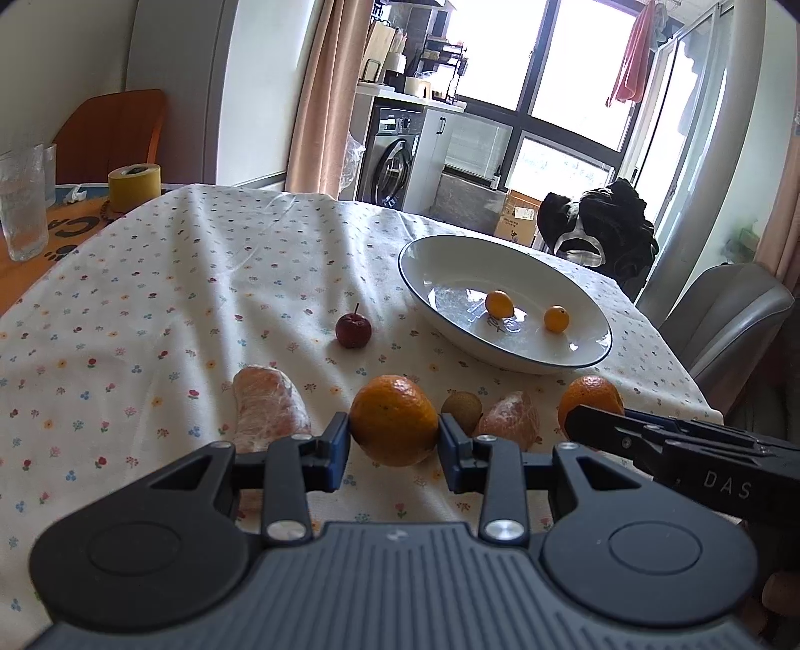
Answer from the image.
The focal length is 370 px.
If a cloth is pulled across the picture starting from the left edge, which gets covered first: the yellowish-brown round fruit @ 498,303 or the yellow tape roll? Answer in JSON. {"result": "the yellow tape roll"}
Measuring horizontal pixel position from the image's left edge, is the yellowish-brown round fruit @ 498,303 farther from that edge than the yellow tape roll? Answer in JSON. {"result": "yes"}
A gripper starting at the camera moves straight at a fixed speed. Which of the small orange @ 393,418 or the yellow tape roll takes more time to reach? Answer in JSON. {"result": "the yellow tape roll"}
